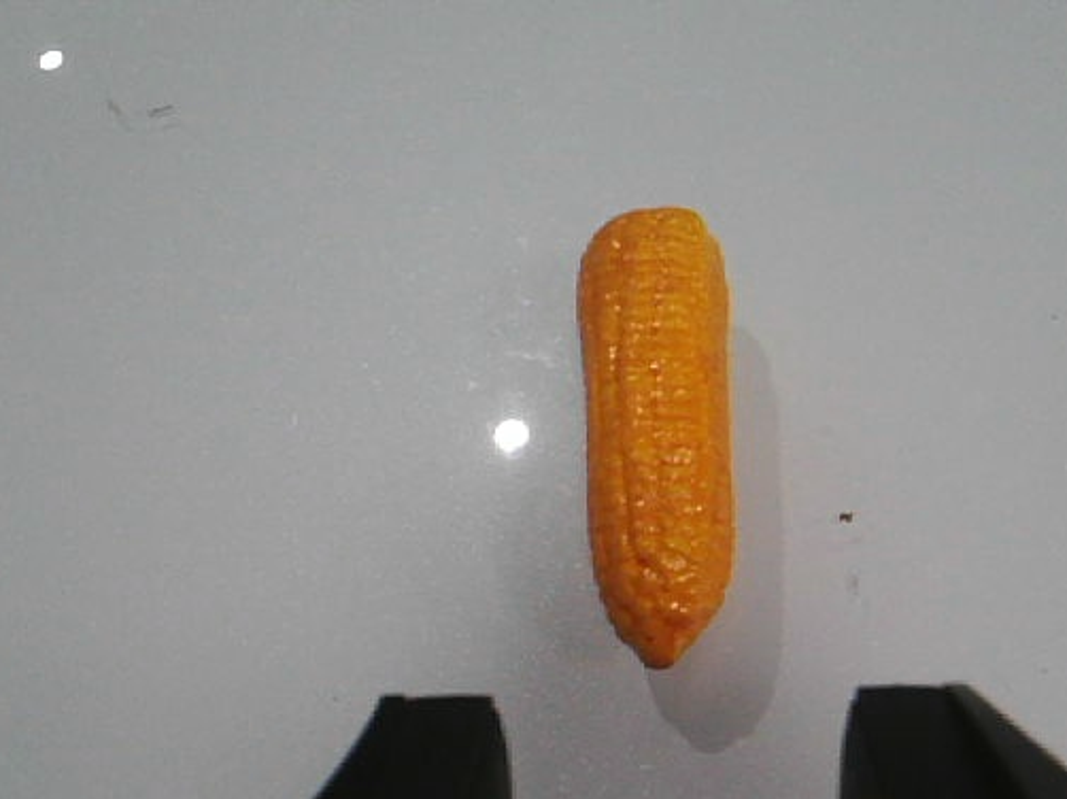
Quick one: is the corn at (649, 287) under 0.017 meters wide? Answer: No
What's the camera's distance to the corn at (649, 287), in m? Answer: 0.290 meters
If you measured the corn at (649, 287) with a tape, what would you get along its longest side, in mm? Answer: 132 millimeters
